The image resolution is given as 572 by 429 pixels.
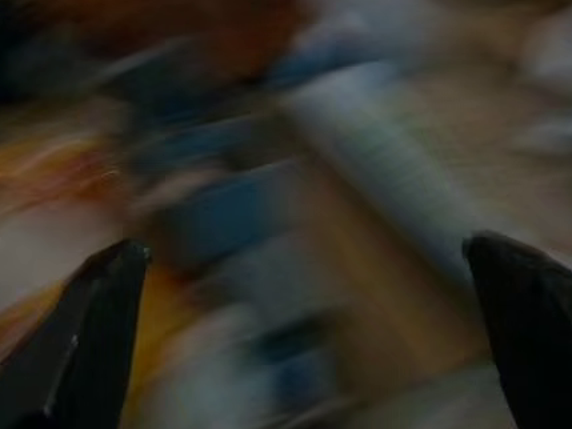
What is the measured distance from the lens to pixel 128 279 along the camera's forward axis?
0.10 m

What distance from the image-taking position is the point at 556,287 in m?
0.08

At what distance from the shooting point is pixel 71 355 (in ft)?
0.23

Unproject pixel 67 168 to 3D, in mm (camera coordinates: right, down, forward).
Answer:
(-75, -16, 181)

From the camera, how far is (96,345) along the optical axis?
7.8cm

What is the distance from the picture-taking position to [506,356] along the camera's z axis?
9.4 centimetres

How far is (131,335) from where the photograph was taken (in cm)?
9.6

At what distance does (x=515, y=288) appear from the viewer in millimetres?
91

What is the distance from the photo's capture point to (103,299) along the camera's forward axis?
82 millimetres

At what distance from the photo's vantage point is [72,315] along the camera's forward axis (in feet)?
0.25

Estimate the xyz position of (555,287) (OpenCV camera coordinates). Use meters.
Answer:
(0.039, 0.011, 0.083)
